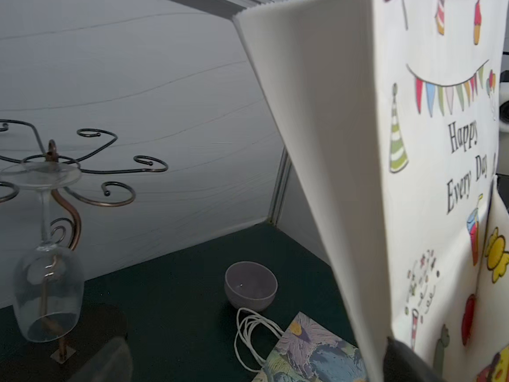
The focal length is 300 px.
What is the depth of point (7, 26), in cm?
39.9
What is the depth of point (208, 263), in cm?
75.0
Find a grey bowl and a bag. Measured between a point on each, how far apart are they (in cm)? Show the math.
Grey bowl: pixel (250, 281), depth ≈ 67.0 cm
Bag: pixel (409, 59), depth ≈ 10.0 cm
Offset in the image plane ≈ 24.4 cm
Depth offset = 67.0 - 10.0 = 57.0 cm
Distance = sqrt(offset in the image plane^2 + depth offset^2) = sqrt(24.4^2 + 57.0^2) = 62.0 cm
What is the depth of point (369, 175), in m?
0.097
